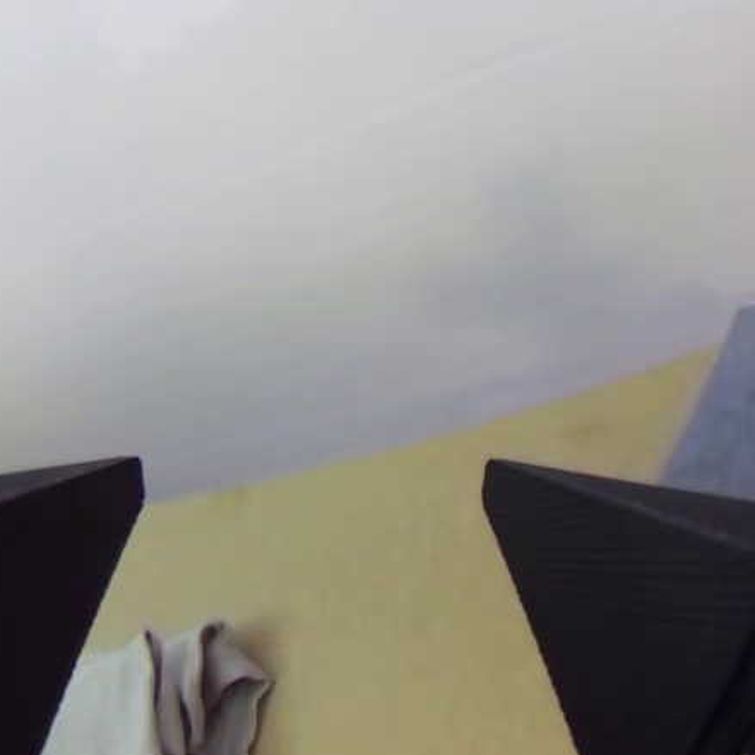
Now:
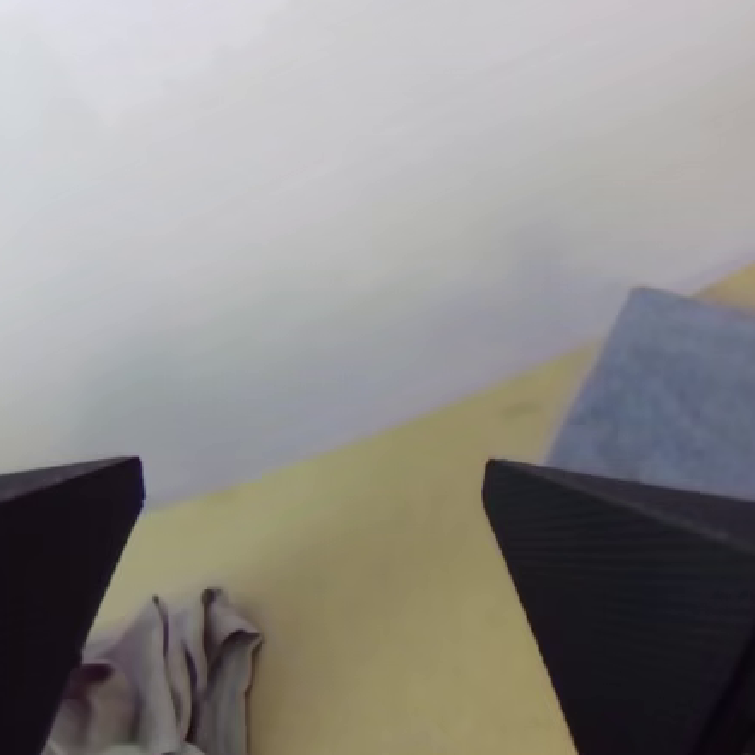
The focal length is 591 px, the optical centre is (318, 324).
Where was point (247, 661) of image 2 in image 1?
[251, 712]
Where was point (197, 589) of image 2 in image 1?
[197, 624]
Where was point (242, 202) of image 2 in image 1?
[268, 156]
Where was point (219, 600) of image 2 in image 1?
[221, 638]
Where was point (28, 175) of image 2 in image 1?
[12, 114]
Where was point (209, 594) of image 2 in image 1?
[210, 632]
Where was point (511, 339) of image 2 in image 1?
[568, 337]
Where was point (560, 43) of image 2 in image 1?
[664, 2]
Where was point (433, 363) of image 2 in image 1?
[479, 358]
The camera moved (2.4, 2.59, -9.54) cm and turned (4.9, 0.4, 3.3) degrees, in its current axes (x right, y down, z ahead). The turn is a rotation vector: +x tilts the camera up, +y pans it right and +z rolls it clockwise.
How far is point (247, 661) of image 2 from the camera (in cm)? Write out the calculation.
Same point in image 1: (251, 712)
Lens distortion: too large to triangulate
Depth by eye ≈ 39.3 cm
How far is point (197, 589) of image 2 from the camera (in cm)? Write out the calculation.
Same point in image 1: (197, 624)
Lens distortion: too large to triangulate
Depth by eye ≈ 49.3 cm
